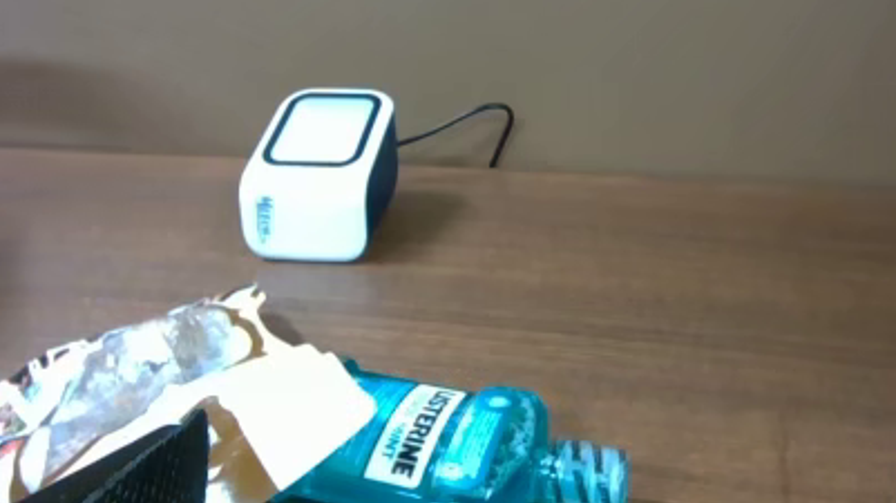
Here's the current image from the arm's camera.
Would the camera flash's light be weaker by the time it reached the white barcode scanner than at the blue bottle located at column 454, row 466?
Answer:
yes
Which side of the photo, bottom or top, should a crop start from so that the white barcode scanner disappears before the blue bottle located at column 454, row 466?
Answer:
top
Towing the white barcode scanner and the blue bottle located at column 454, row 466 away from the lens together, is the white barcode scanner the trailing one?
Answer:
no
